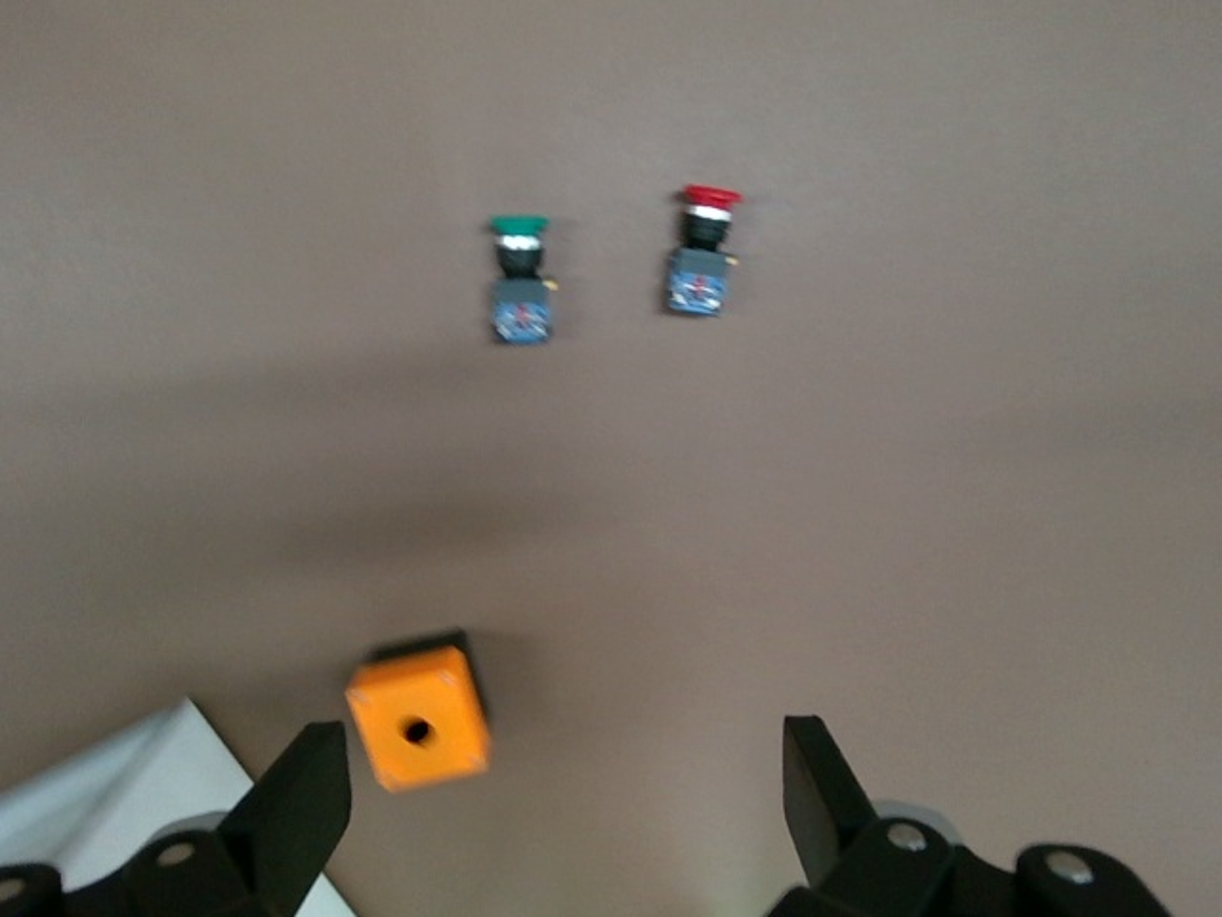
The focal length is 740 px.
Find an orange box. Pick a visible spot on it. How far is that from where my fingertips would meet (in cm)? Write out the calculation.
Where the fingertips would meet: at (566, 730), depth: about 16.4 cm
Orange box: at (413, 698), depth: about 49.9 cm
Ahead = object depth - fingertip depth = 49.9 - 16.4 = 33.5 cm
Right of the fingertips: about -12.6 cm
Down from the fingertips: about 10.1 cm
Distance = sqrt(ahead^2 + right^2 + down^2) = sqrt(33.5^2 + (-12.6)^2 + 10.1^2) = 37.2 cm
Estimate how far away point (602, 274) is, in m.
0.491
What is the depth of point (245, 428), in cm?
50.4
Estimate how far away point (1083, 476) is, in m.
0.552
